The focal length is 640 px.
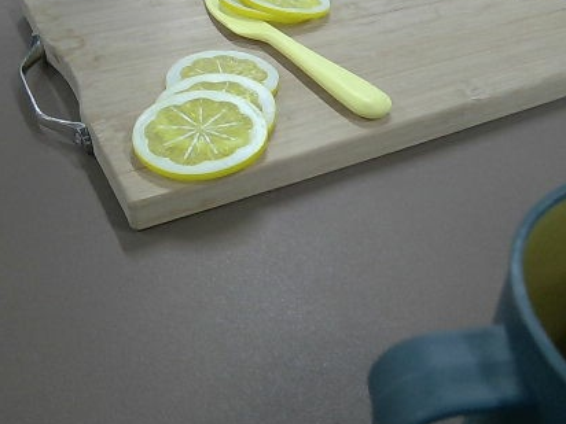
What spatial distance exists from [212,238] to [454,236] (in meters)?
0.10

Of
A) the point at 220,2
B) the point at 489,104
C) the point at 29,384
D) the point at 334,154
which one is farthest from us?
the point at 220,2

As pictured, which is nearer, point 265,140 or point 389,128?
point 265,140

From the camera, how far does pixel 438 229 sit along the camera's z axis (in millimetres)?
271

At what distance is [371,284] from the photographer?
0.25m

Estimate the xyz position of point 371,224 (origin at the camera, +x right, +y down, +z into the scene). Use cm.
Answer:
(3.8, 0.5, 27.3)

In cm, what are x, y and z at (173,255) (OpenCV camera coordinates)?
(-4.3, 1.7, 25.7)

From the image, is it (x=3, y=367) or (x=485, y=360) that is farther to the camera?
(x=3, y=367)

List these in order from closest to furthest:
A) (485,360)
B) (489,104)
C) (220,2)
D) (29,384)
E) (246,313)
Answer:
(485,360) < (29,384) < (246,313) < (489,104) < (220,2)

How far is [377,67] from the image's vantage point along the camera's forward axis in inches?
13.43

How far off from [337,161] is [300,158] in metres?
0.02

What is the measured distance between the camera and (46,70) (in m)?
0.36

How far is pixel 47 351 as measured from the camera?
0.730ft

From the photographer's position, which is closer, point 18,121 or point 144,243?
point 144,243

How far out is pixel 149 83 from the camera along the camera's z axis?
32.4 cm

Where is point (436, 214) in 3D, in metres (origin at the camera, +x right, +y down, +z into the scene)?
(0.067, 0.001, 0.278)

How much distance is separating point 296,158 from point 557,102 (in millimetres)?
167

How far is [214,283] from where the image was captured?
0.25 m

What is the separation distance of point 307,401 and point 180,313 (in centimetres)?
5.7

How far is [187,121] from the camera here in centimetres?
28.3

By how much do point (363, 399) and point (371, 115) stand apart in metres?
0.14

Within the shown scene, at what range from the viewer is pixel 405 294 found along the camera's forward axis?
243 mm

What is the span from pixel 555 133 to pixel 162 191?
0.671ft
